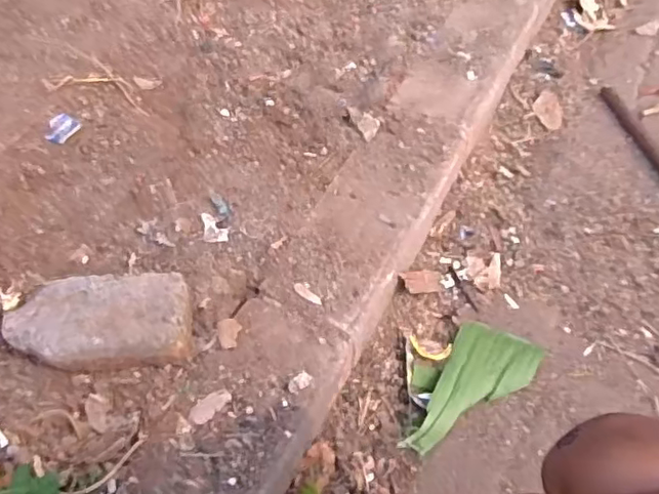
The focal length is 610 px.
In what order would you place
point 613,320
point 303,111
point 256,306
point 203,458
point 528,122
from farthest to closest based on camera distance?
point 528,122
point 303,111
point 613,320
point 256,306
point 203,458

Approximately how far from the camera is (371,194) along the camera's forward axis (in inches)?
35.35

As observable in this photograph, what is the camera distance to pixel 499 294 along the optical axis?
94.0cm

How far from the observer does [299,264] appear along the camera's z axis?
822 millimetres

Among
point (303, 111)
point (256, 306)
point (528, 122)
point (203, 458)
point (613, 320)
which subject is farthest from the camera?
point (528, 122)

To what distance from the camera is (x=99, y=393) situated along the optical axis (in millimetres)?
714

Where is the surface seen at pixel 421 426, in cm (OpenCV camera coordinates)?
(11.9, 23.3, 79.5)

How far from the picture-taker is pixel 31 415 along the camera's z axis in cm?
68.6

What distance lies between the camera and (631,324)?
2.921 ft

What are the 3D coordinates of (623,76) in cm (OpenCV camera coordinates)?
(59.1, -34.3, 123.3)

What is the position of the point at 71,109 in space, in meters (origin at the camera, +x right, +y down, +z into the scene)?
(-0.423, -0.226, 1.009)

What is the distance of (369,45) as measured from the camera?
1.113m

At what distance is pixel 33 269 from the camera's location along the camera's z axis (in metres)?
0.831

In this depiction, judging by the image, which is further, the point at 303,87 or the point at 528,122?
the point at 528,122

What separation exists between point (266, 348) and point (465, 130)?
1.632 feet

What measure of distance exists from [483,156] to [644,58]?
0.478 meters

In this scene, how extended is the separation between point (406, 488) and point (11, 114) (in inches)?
33.04

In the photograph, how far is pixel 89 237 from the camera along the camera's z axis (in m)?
0.861

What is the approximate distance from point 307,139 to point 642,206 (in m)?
0.565

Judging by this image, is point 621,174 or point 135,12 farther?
point 135,12

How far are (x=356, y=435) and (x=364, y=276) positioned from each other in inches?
8.12

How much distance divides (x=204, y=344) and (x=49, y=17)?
2.501 feet

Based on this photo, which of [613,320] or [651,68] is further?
[651,68]
